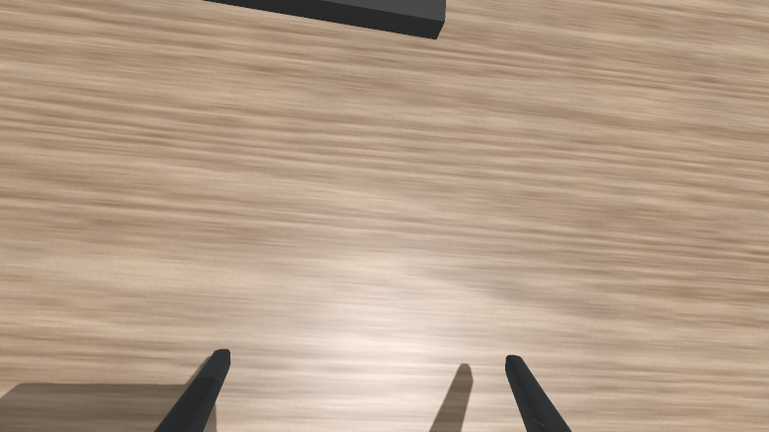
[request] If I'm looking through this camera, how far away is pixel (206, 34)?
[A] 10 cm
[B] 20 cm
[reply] [B]
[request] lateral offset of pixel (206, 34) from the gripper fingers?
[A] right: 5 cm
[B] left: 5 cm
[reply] [B]
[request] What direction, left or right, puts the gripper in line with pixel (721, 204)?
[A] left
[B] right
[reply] [B]
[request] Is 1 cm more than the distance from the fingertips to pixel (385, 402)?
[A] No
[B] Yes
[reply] [A]
